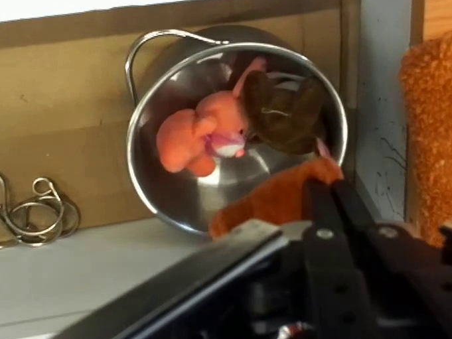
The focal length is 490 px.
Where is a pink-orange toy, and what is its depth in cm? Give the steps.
Pixel: (203, 132)
Edge pixels: (204, 99), (242, 155)
Span in pixels = √((242 - 204)² + (155 - 99)²) = 68 px
Physical span ≈ 4.0 cm
Depth = focal length · physical span / span in pixels = 490 · 4.0 / 68 = 28.8 cm
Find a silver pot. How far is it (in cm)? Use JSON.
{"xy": [182, 196], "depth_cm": 28.4}
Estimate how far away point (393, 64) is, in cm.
24.5
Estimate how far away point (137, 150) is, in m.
0.256
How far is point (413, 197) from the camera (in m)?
0.243
